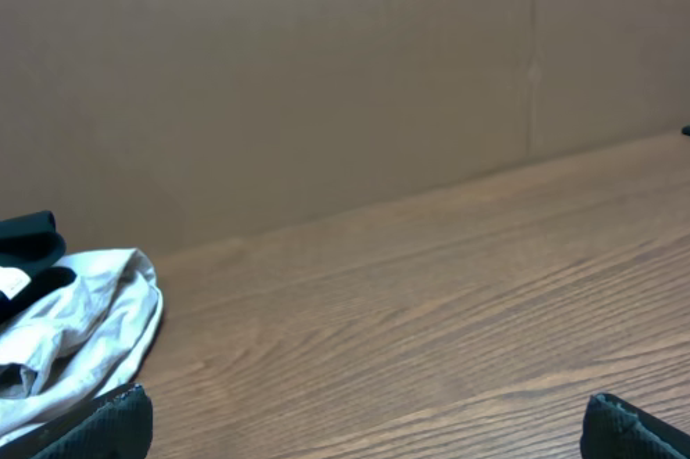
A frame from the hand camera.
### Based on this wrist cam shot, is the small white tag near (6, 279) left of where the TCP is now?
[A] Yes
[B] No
A

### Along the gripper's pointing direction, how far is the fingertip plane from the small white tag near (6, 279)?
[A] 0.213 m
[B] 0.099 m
A

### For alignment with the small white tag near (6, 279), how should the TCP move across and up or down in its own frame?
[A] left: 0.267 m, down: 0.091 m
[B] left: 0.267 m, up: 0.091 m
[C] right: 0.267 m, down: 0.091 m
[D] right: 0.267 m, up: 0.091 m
A

